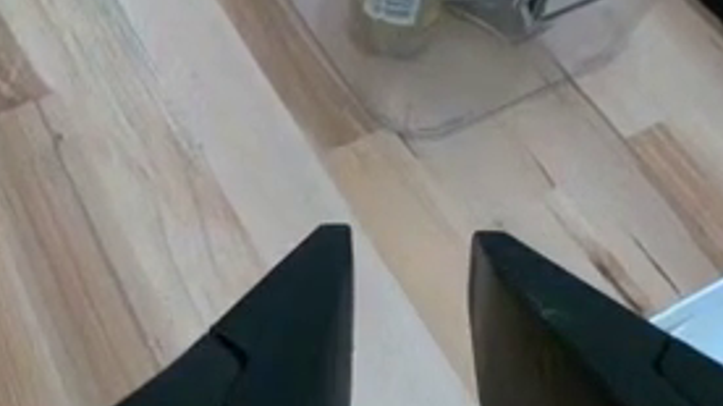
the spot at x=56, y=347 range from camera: 32.6 centimeters
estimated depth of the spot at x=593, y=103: 40.9 centimeters
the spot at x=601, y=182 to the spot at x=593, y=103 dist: 4.4 centimeters
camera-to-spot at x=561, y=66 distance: 41.7 centimeters
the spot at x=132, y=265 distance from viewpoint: 34.5 centimeters
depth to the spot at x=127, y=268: 34.4 centimeters
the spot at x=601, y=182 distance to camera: 38.7 centimeters
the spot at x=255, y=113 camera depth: 38.8 centimeters
